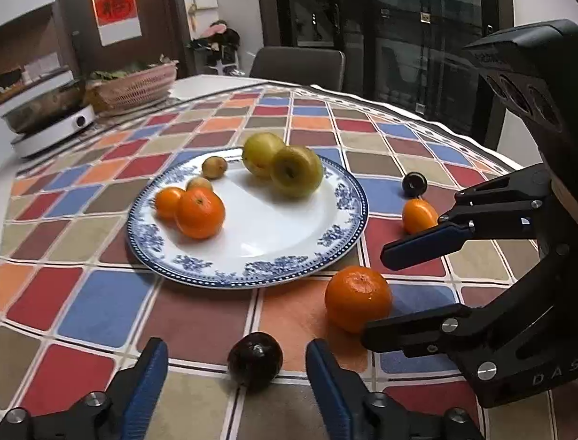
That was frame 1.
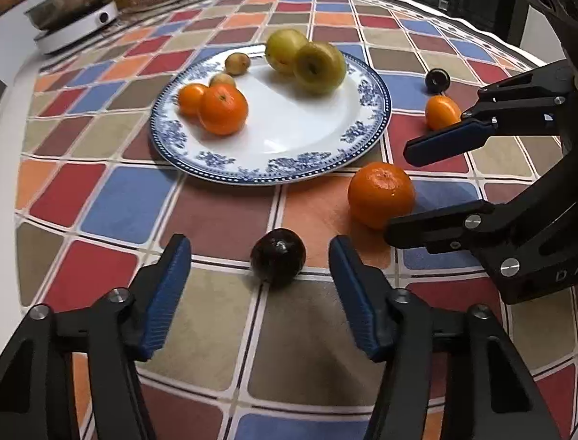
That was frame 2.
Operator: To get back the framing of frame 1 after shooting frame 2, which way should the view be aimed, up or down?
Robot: up
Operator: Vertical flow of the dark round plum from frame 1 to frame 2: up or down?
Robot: up
